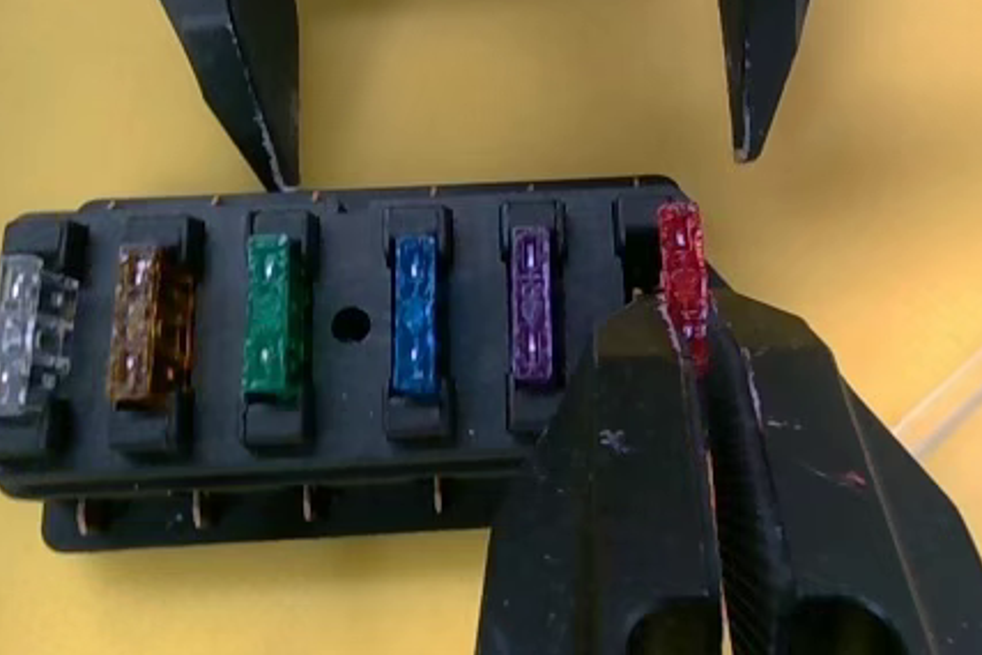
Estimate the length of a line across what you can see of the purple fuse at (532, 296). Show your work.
True span: about 2.0 cm
Edge pixels: (532, 226), (532, 384)
Apparent span = 384 - 226 = 158 px
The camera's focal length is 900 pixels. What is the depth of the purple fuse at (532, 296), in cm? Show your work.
Depth = focal length * true span / apparent span = 900 * 2.0 / 158 = 11.4 cm
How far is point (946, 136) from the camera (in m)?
0.16
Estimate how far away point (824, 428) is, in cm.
7.0
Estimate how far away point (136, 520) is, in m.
0.12
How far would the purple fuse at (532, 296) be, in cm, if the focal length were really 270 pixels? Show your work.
Depth = focal length * true span / apparent span = 270 * 2.0 / 158 = 3.4 cm
